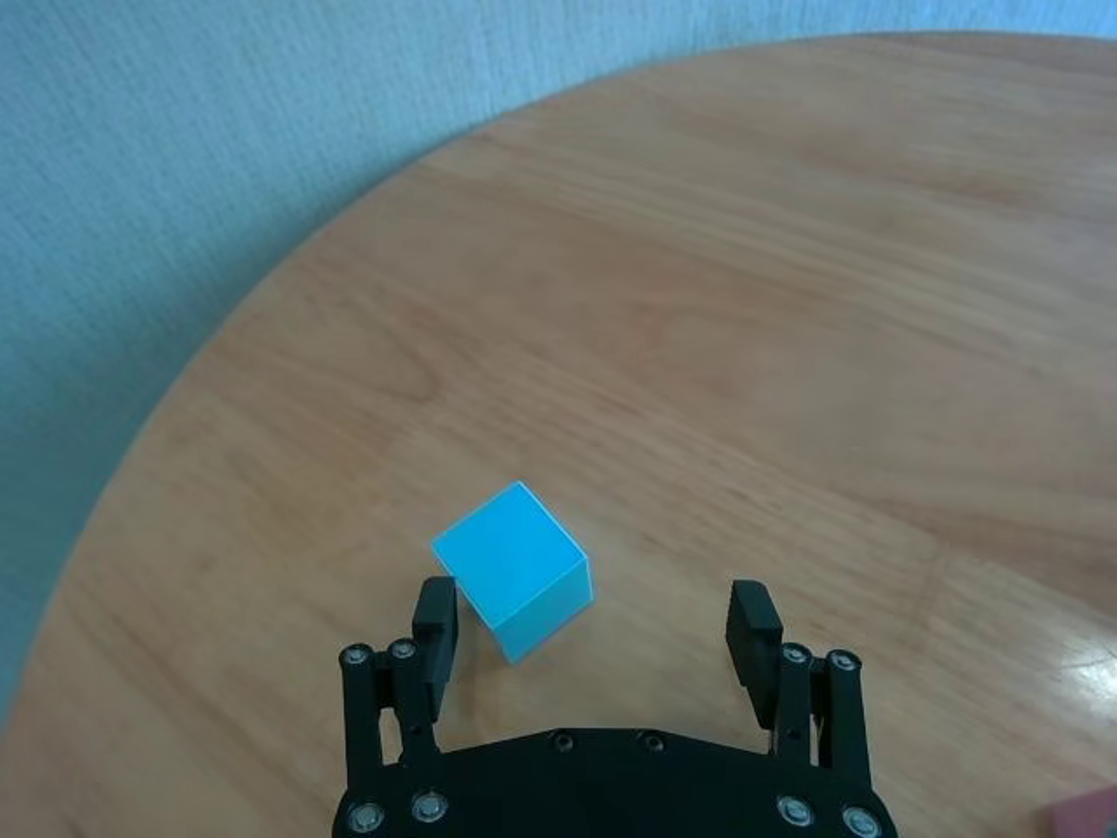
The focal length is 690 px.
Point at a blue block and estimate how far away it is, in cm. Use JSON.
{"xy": [520, 571], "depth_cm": 17.3}
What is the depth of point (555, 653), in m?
0.191
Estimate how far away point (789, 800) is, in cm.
9.7
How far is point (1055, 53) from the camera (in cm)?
33.2
